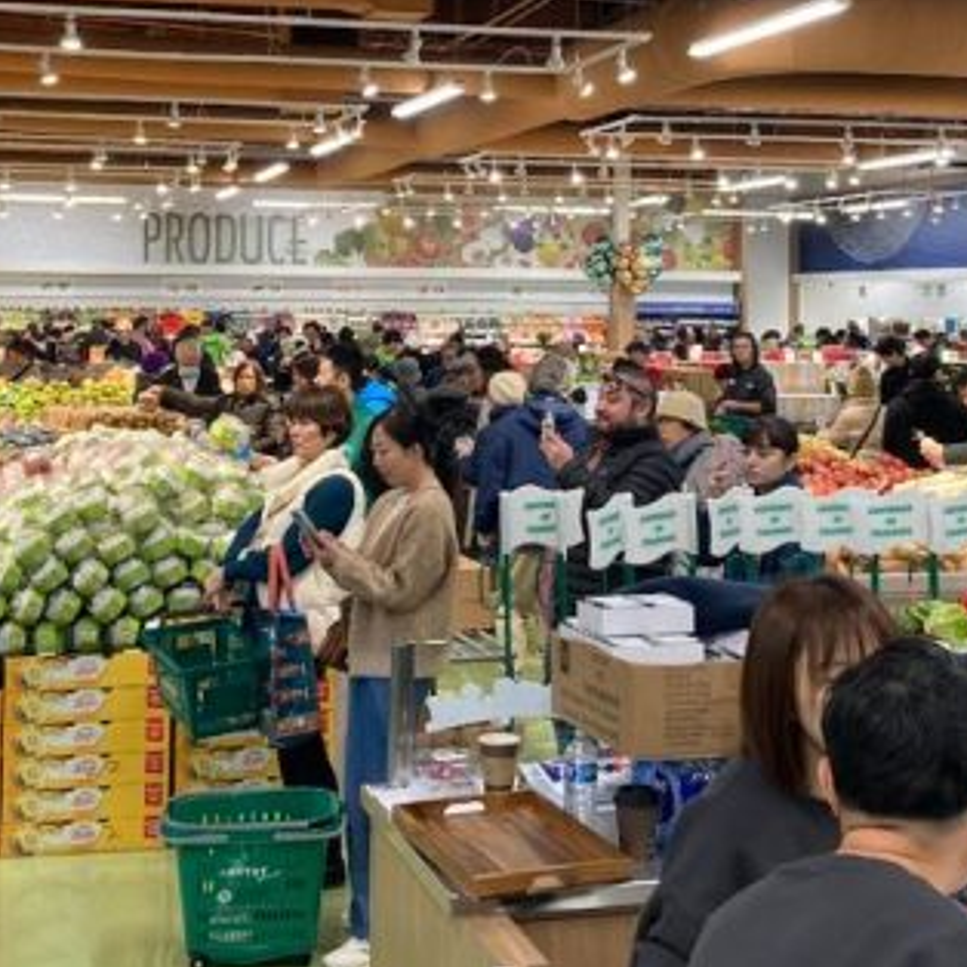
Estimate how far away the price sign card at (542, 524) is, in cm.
591.8
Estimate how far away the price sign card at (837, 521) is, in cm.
598.0
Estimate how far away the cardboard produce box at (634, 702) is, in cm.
336.5
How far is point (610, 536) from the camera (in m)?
5.75
